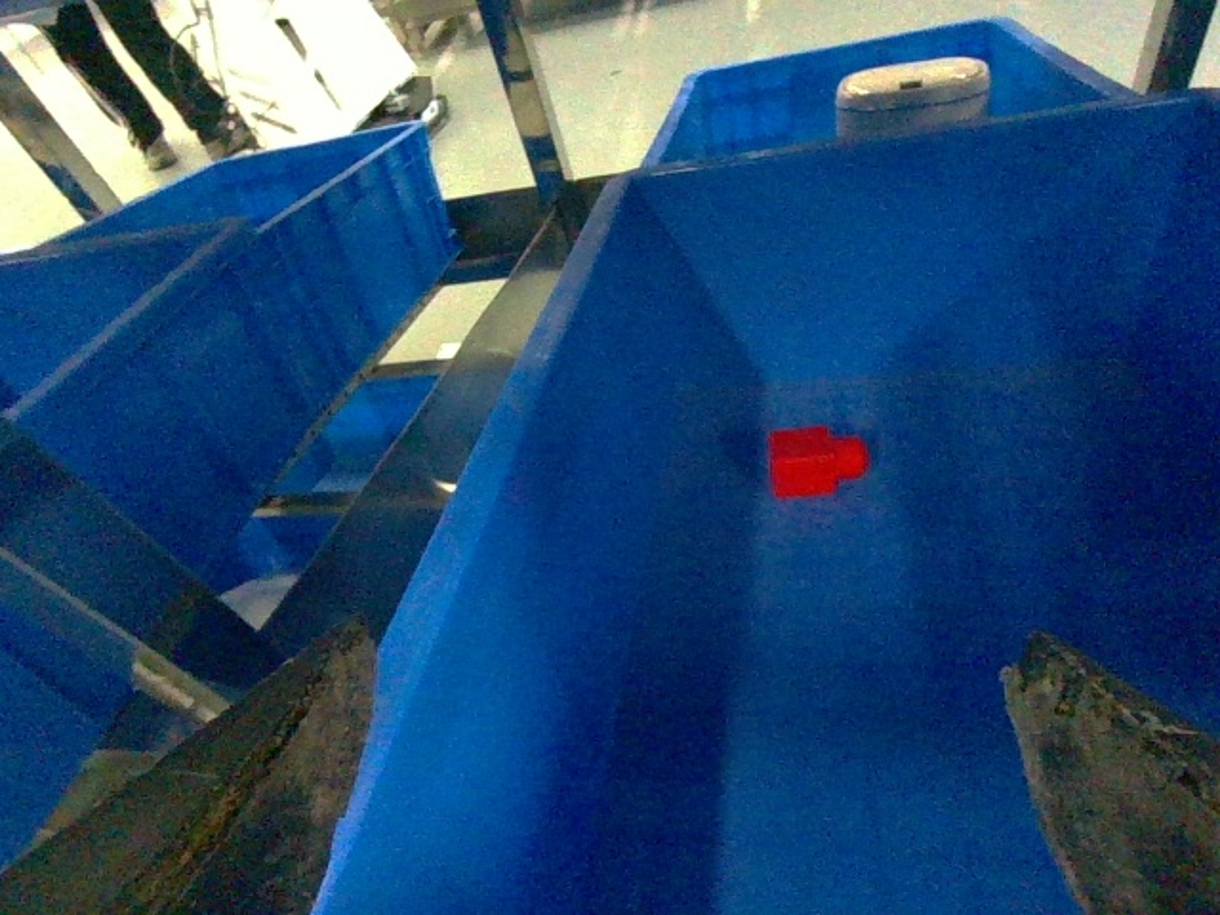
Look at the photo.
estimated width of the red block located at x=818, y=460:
44 mm
